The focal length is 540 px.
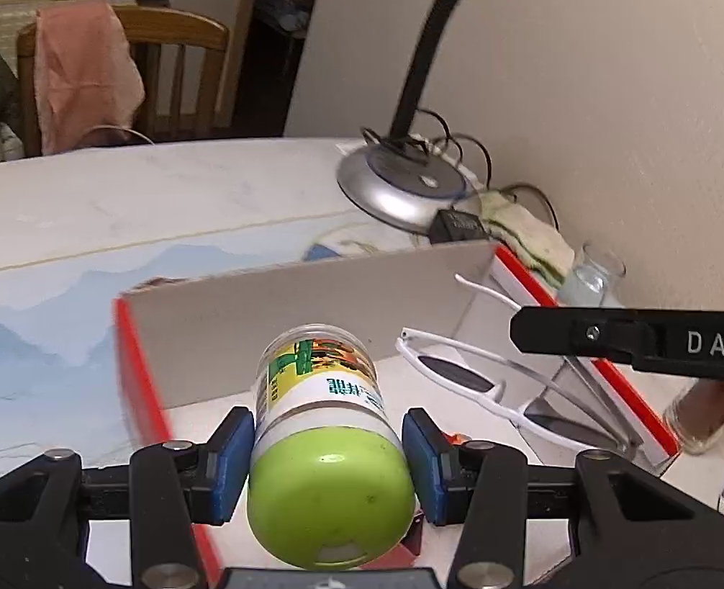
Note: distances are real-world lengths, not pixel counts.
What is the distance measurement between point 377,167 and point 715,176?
0.42 m

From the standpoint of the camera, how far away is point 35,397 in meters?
0.32

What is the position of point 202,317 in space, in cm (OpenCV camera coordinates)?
(-9.2, 1.3, 30.4)

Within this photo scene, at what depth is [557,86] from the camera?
69.4cm

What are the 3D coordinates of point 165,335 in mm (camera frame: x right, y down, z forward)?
(-113, 24, 297)

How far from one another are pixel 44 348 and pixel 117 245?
13.6 cm

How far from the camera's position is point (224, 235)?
0.51 meters

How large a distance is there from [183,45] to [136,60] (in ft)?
0.40

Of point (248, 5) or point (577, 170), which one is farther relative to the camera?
point (248, 5)

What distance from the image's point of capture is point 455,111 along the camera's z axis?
0.85 meters

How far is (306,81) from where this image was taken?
3.808 feet

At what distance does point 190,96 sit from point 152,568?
1296mm

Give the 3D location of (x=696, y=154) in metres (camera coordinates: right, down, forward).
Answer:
(0.416, -0.170, 0.558)

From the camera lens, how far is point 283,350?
177 mm

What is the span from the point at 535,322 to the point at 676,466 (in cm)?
37.9

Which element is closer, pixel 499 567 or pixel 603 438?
pixel 499 567

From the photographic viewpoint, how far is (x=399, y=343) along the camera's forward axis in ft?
1.41

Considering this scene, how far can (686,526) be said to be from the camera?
66 millimetres

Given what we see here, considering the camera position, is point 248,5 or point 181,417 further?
point 248,5

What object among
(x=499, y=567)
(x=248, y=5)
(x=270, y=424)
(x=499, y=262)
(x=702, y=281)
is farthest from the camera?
(x=248, y=5)

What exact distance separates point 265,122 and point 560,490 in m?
2.59

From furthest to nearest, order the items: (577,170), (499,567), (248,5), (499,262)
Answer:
(248,5) → (577,170) → (499,262) → (499,567)

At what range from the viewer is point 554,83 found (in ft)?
2.28
